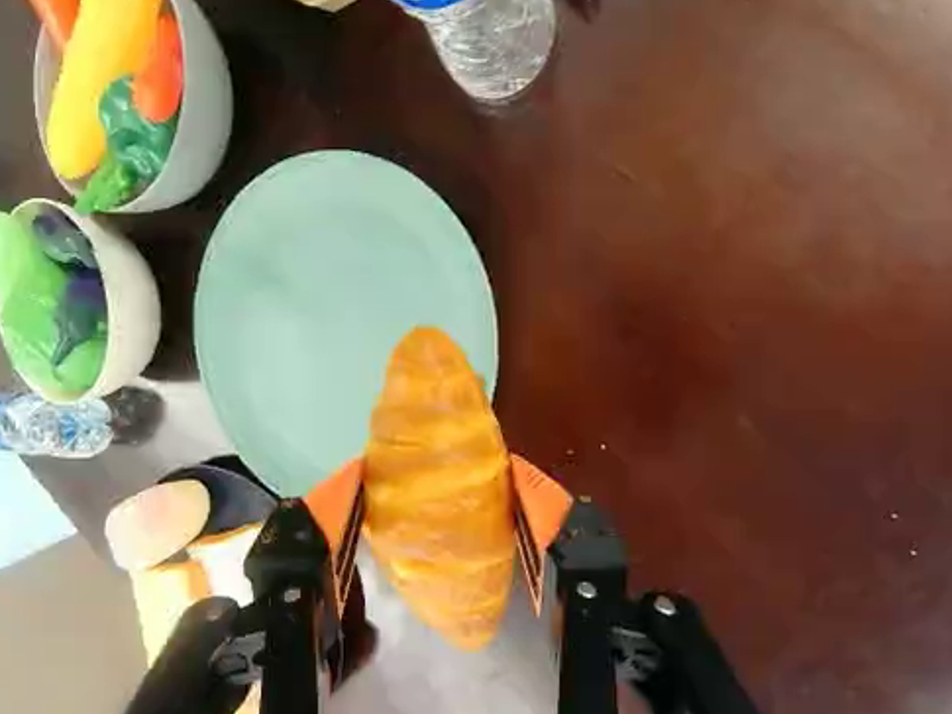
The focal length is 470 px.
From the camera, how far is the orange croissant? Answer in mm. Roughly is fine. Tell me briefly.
Around 167 mm.
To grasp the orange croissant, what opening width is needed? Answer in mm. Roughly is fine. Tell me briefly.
Roughly 52 mm.
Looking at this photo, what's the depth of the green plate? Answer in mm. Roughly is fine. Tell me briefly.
Estimated at 321 mm.
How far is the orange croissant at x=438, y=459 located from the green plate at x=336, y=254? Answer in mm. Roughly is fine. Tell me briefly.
Roughly 209 mm in a straight line.
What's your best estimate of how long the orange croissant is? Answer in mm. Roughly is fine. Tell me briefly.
120 mm.
